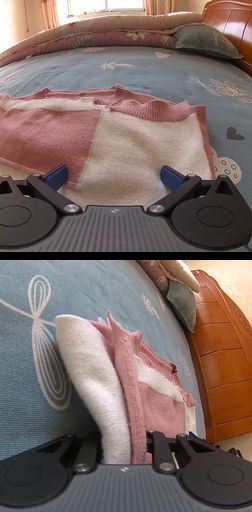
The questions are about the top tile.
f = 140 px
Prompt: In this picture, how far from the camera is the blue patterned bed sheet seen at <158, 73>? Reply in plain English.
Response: Approximately 39.4cm.

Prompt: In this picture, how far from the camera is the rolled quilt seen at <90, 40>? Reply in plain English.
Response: Approximately 80.0cm.

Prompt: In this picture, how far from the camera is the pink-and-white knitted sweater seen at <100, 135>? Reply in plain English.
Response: Approximately 17.2cm.

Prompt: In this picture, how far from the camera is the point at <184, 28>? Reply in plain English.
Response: Approximately 68.8cm.

